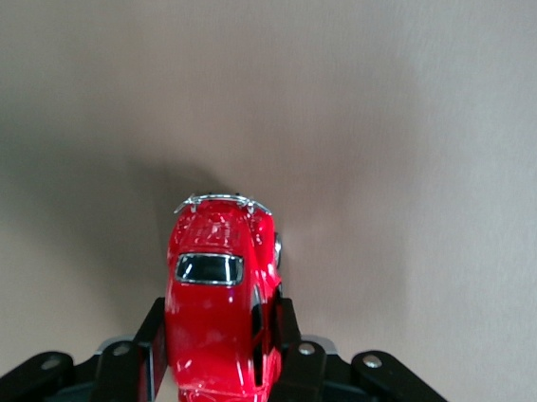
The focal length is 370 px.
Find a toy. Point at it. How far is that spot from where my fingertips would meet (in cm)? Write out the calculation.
Where the fingertips would meet: pixel (222, 317), depth: about 16.4 cm
Toy: pixel (220, 268), depth: about 12.7 cm
Ahead = object depth - fingertip depth = 12.7 - 16.4 = -3.7 cm
Right of the fingertips: about 0.2 cm
Down from the fingertips: about -3.1 cm
Straight-line distance = sqrt(ahead^2 + right^2 + down^2) = sqrt((-3.7)^2 + 0.2^2 + (-3.1)^2) = 4.8 cm
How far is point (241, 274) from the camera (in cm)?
12.8
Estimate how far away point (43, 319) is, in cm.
19.9
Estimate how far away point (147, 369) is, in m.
0.122
